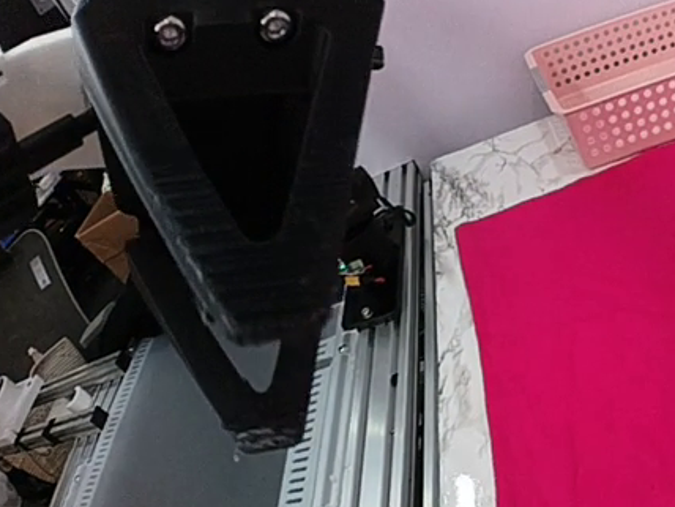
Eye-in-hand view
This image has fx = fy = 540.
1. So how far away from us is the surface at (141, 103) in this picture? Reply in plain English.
Somewhere near 8.9cm.
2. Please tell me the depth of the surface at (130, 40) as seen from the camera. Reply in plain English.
The camera is 9.1cm from the surface at (130, 40).
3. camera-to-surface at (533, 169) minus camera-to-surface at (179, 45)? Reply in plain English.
by 50.2cm
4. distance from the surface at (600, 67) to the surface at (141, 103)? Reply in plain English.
Roughly 70.1cm in a straight line.
